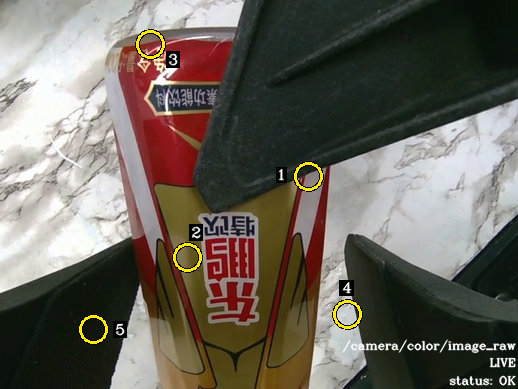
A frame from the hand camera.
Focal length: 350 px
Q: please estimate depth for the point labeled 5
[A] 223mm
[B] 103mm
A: [B] 103mm
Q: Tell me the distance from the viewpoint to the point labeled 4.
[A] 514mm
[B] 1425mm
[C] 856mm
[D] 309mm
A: [D] 309mm
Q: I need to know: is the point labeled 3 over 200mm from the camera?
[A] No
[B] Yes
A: [A] No
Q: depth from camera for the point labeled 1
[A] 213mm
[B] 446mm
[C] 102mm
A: [C] 102mm
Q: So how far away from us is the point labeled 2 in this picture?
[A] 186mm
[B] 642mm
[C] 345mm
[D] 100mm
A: [D] 100mm
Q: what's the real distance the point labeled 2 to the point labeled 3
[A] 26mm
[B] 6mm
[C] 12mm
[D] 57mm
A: [D] 57mm
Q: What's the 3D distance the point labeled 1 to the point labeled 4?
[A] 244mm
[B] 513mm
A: [A] 244mm
